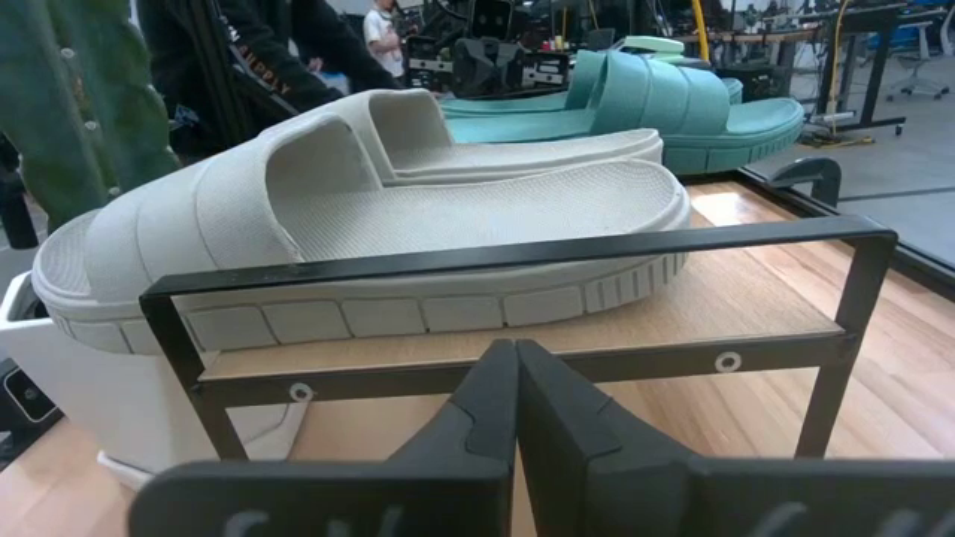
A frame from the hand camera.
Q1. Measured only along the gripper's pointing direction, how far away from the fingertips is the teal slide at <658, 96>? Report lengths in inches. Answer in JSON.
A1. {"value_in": 7.9}

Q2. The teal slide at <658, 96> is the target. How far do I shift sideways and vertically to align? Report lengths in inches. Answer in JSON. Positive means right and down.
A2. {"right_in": 3.8, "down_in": -2.1}

